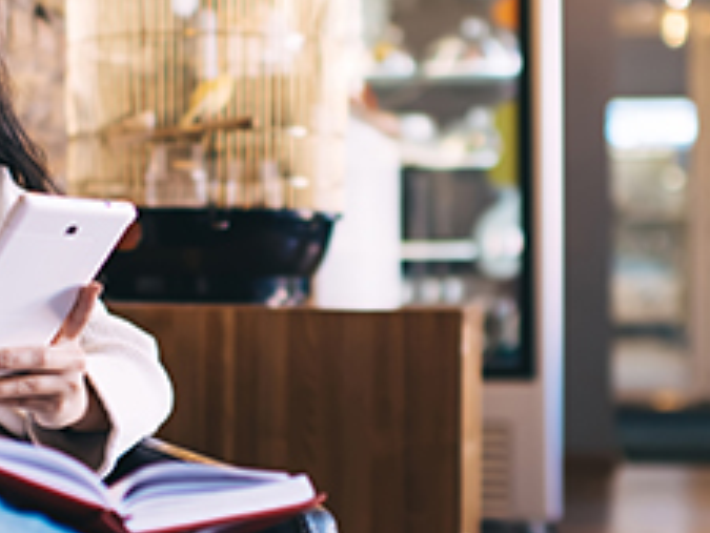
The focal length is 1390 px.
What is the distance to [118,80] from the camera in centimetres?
243

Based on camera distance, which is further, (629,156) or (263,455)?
(629,156)

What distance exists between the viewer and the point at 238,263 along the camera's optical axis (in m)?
2.07

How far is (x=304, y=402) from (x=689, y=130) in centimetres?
687

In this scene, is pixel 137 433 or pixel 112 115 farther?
pixel 112 115

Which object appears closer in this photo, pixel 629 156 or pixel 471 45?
pixel 471 45

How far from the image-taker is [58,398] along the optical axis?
128 centimetres

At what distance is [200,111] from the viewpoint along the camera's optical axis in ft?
7.57

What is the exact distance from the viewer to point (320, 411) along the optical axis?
2.02 m

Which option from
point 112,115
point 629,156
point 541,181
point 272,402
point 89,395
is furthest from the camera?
point 629,156

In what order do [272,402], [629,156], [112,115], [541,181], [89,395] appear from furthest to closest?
[629,156] → [541,181] → [112,115] → [272,402] → [89,395]

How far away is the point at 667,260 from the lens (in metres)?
8.66

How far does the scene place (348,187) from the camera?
2714 mm

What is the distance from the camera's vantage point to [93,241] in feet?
3.95

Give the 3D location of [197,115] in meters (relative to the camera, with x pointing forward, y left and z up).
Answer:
(2.31, 0.26, 0.25)

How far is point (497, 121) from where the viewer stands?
437 cm

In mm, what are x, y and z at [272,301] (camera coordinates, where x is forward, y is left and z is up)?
(2117, 126, -53)

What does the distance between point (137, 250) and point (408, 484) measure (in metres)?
0.54

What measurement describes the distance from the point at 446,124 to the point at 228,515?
327cm

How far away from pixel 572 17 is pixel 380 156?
7.98ft

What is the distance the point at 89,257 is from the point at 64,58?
1.24 m

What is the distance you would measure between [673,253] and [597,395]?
3.37m

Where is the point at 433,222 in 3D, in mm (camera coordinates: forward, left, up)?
(4438, -249, 141)
